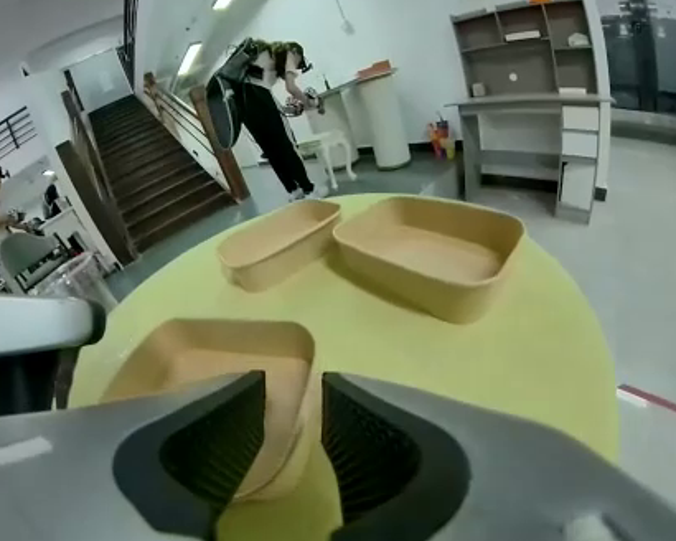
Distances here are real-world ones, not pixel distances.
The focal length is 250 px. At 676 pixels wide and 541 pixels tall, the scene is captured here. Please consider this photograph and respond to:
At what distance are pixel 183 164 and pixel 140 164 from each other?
67.5 cm

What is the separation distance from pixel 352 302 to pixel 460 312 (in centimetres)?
9.5

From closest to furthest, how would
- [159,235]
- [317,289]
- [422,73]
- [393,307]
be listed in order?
[393,307] → [317,289] → [422,73] → [159,235]

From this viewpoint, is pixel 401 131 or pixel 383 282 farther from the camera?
pixel 401 131

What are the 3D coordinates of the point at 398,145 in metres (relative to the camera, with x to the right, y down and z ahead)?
(0.488, -0.946, 1.789)

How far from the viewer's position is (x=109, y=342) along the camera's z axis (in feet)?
0.823

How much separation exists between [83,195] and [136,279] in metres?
0.946

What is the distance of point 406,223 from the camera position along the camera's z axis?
0.995 feet

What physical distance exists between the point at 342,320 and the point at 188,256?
1.169 ft

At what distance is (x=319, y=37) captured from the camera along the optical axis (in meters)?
1.854

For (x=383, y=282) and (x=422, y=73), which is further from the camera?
(x=422, y=73)

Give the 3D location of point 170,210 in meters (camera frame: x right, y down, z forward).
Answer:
(-1.778, -0.633, 2.230)

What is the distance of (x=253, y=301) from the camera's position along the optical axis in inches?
10.63

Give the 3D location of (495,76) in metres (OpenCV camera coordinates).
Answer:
(1.123, -1.257, 1.299)

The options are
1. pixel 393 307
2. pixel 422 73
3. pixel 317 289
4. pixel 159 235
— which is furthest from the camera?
pixel 159 235

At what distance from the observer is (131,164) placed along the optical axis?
8.051 feet

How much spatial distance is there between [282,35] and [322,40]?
61.9cm

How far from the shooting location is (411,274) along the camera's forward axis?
7.32 inches

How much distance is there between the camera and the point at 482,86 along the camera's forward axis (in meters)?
1.361

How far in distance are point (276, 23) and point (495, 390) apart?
3.450 meters

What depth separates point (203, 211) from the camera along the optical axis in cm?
231.1

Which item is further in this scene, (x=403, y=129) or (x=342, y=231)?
(x=403, y=129)

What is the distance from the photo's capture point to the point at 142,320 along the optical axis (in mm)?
280
